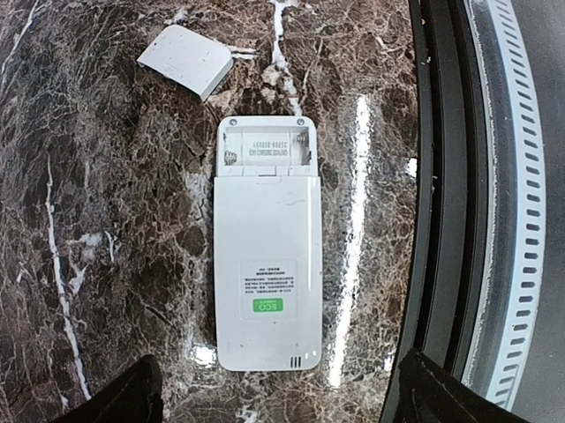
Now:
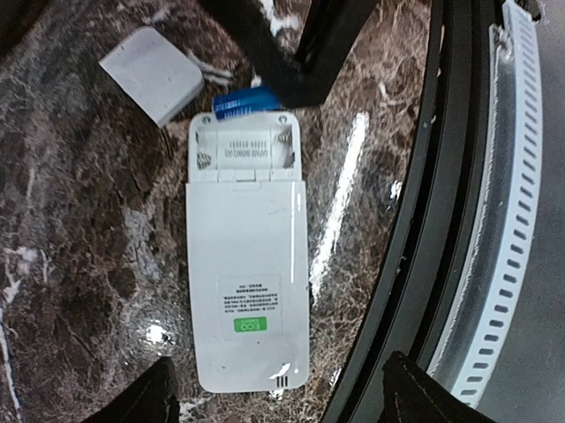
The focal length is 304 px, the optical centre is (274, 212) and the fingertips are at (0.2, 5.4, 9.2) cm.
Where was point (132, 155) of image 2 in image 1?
[183, 128]
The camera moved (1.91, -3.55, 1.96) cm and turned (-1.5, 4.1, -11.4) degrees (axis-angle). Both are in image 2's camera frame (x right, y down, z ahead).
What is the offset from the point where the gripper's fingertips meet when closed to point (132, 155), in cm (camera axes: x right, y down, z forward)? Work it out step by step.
Same point in image 1: (183, 128)
Lens distortion: noticeable, but triangulation still works here
Without the rotation = (183, 128) rotated by (1.5, -4.1, 11.4) degrees = (178, 98)
Shift in y = 98 - 155 = -57 px
Pixels from centre = 98 - 212 = -114 px
Depth = (focal length * move down - pixels from centre * move ahead) / shift = (304 * (-3.55) - (-114) * 1.96) / (-57) = (-1079.2 - (-223.44)) / (-57) = -855.76 / (-57) = 15.0 cm
Right of the camera: about -7.7 cm
Down from the camera: about -3.1 cm
Offset = (right, down, depth) - fingertips = (-7.7, -3.1, 15.0) - (0.2, 5.4, 9.2) = (-7.9, -8.5, 5.8) cm
Would the fingertips close on that exact spot? no
